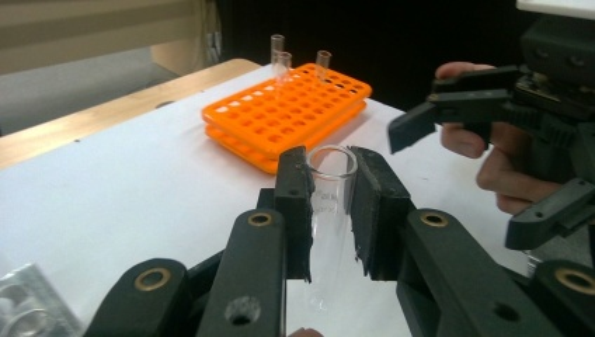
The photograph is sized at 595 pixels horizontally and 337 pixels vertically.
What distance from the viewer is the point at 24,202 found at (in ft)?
0.969

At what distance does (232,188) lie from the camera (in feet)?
1.121

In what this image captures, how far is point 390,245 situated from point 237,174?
293 millimetres

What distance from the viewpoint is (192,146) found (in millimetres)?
391

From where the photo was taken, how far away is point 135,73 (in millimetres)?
1982

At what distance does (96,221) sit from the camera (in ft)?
0.947

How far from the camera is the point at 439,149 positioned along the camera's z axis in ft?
1.456

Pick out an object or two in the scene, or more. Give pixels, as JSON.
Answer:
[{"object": "clear glass test tube", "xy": [330, 204]}]

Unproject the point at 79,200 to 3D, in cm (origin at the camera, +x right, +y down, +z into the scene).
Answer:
(-22.0, 3.2, 30.6)

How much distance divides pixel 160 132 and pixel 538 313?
426mm

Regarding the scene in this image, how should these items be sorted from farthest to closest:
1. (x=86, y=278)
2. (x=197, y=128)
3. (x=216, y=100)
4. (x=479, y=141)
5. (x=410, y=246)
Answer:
(x=216, y=100) → (x=197, y=128) → (x=86, y=278) → (x=479, y=141) → (x=410, y=246)

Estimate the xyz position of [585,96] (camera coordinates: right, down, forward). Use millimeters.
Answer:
(156, -39, 163)

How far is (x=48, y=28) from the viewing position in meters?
1.219

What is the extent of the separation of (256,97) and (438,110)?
0.258 metres

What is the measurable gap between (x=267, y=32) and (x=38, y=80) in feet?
4.802

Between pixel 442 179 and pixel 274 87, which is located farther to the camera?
pixel 274 87

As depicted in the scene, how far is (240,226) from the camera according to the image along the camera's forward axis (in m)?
0.073

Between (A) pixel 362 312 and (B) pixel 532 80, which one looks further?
(A) pixel 362 312
